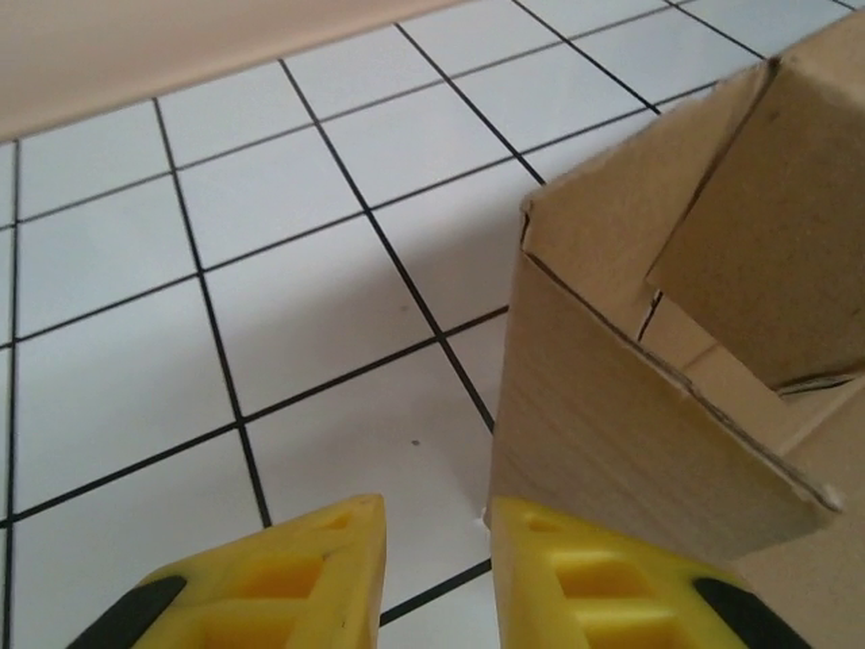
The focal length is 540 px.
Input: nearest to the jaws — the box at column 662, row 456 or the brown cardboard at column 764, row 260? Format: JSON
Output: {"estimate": "box"}
